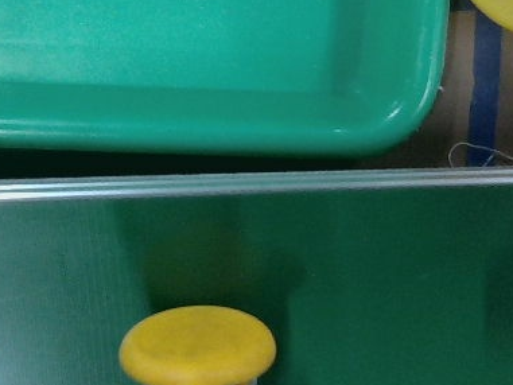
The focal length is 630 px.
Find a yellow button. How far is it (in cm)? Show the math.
Pixel: (190, 349)
Edge pixels: (120, 350), (275, 350)
Span in the image = 275 - 120 = 155 px
Actual span ≈ 3.8 cm
Depth = focal length * actual span / span in the image = 630 * 3.8 / 155 = 15.4 cm
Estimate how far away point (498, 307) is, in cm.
17.1
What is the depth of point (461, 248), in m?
0.168
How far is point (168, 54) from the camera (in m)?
0.224
